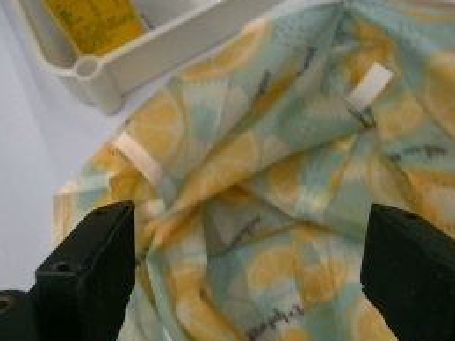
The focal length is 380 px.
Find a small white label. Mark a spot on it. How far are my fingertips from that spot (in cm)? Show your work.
Where the fingertips would meet: pixel (242, 220), depth ≈ 11.2 cm
Small white label: pixel (369, 85), depth ≈ 18.2 cm
Ahead = object depth − fingertip depth = 18.2 − 11.2 = 7.0 cm
Right of the fingertips ≈ 6.7 cm
Down from the fingertips ≈ -6.1 cm
Distance = √(ahead² + right² + down²) = √(7.0² + 6.7² + (-6.1)²) = 11.4 cm
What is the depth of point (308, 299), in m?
0.187
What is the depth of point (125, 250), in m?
0.092
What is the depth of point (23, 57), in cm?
27.8
